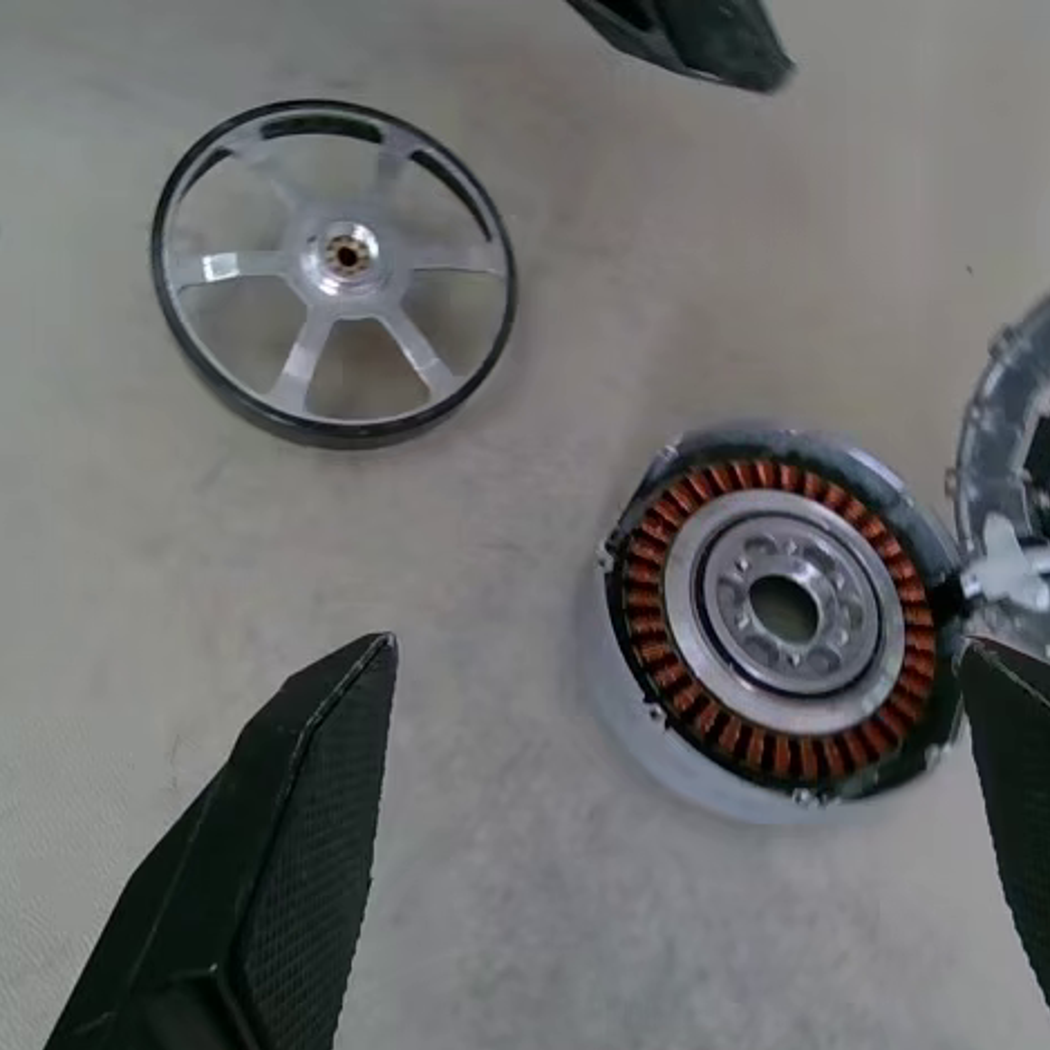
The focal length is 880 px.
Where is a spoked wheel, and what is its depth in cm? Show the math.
Pixel: (352, 258)
Opposite edges: (200, 139), (463, 402)
Apparent size = √((463 - 200)² + (402 - 139)²) = 372 px
Actual size ≈ 8.6 cm
Depth = focal length × actual size / apparent size = 880 × 8.6 / 372 = 20.3 cm
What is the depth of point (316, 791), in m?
0.079
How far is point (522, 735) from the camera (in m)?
0.183
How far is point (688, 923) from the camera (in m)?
0.173
